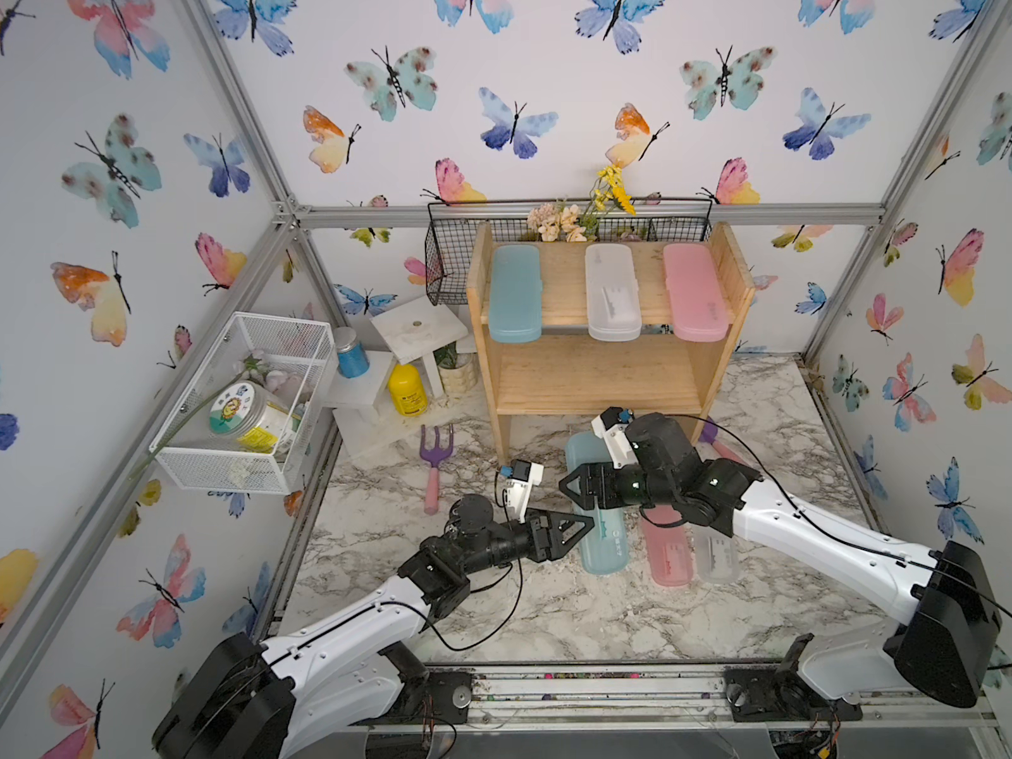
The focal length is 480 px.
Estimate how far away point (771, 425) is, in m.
1.10
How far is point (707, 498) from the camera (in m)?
0.55
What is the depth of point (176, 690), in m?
0.69
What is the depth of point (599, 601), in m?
0.85
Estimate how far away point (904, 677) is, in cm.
46.7
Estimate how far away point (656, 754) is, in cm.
71.1
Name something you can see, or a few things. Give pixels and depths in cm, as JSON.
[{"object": "yellow bottle", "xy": [409, 393], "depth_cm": 103.7}, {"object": "wooden two-tier shelf", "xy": [543, 376], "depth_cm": 91.0}, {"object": "blue tin can", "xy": [353, 359], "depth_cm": 95.3}, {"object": "white step block", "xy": [366, 425], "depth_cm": 108.0}, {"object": "small potted plant", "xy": [457, 372], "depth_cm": 108.7}, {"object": "clear jar colourful lid", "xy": [240, 408], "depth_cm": 64.2}]
